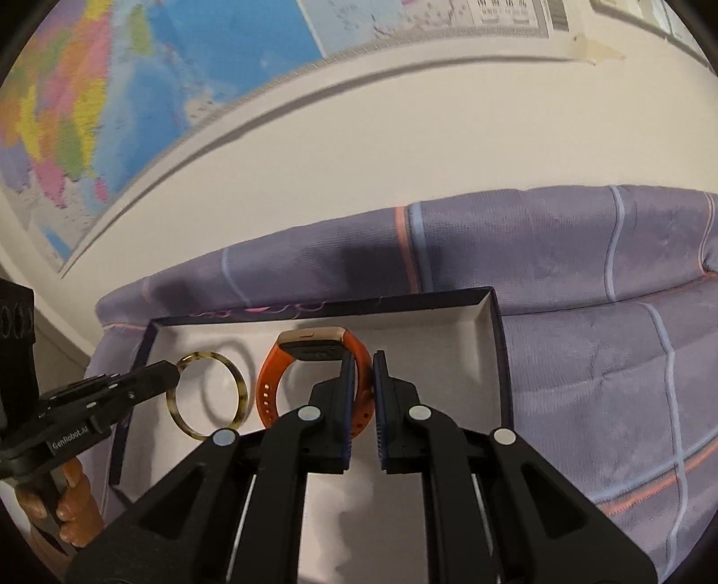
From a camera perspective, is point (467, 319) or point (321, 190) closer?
point (467, 319)

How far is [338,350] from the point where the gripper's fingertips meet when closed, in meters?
0.015

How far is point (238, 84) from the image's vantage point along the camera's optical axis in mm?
125

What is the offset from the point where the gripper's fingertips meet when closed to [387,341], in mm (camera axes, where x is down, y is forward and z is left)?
(-7, 27, -14)

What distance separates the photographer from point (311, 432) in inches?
2.79

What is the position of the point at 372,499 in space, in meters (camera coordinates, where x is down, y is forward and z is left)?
(0.107, 0.110, -0.005)

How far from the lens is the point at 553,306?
0.150 m

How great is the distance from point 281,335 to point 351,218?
0.100 meters

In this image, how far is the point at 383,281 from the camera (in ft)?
0.678

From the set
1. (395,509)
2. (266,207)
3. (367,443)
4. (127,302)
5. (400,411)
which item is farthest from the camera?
(127,302)

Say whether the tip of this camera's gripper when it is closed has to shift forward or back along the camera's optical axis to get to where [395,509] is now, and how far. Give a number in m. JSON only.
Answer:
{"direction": "back", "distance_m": 0.025}

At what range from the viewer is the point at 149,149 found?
158 mm

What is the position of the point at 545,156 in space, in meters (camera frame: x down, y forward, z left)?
(-0.090, 0.139, -0.124)

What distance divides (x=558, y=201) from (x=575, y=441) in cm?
15.1

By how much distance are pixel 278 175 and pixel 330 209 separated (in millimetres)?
47

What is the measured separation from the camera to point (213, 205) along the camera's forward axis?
206 millimetres

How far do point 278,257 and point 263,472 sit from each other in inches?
7.22

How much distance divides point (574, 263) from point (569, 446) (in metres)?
0.134

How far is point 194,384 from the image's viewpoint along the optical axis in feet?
0.623

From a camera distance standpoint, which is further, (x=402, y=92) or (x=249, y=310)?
(x=249, y=310)

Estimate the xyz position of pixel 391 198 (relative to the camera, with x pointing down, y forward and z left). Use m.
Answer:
(-0.065, 0.187, -0.021)

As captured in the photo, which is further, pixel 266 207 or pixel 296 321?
pixel 266 207

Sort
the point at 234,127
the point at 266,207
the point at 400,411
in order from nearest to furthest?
the point at 400,411
the point at 234,127
the point at 266,207

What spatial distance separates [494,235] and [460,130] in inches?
2.85

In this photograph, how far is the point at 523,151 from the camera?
142 millimetres

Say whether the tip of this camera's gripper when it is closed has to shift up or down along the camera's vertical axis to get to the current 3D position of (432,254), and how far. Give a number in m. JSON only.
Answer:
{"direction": "up", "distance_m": 0.061}

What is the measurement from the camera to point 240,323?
0.186 metres
